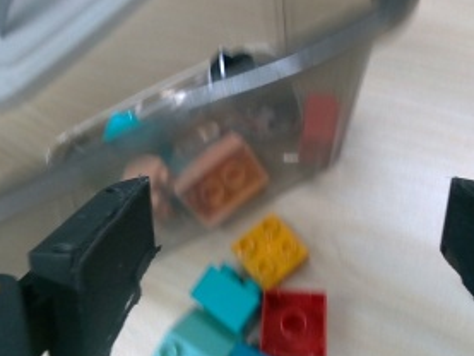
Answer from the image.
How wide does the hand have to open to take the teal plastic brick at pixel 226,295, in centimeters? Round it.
Around 2 centimeters
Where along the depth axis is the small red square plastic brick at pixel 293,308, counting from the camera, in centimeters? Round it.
Around 19 centimeters
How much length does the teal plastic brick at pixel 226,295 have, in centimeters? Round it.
Around 3 centimeters
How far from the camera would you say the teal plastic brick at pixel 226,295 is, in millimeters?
Around 184 millimeters
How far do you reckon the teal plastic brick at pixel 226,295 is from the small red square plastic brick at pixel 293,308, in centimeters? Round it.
Around 3 centimeters
